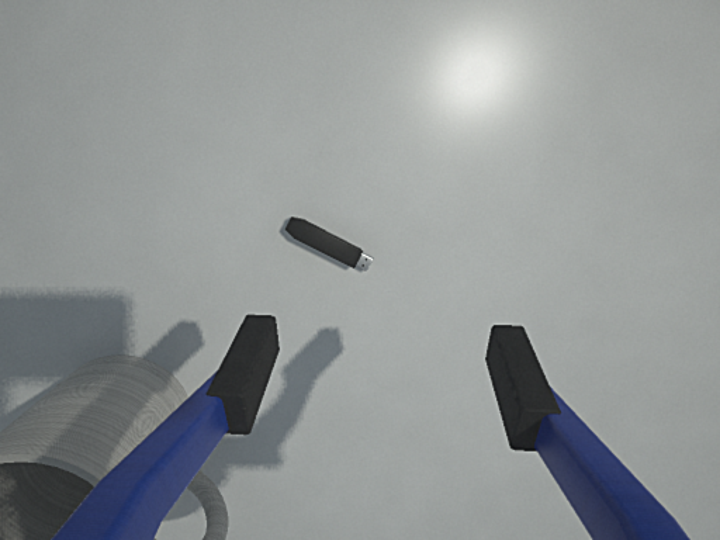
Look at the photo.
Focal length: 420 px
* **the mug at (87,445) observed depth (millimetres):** 153
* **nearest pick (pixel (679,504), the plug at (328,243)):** plug at (328,243)
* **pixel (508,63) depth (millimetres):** 211
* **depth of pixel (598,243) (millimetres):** 238
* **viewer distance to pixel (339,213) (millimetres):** 217
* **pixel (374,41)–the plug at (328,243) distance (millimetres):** 99
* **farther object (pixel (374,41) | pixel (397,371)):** pixel (397,371)
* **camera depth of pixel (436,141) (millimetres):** 215
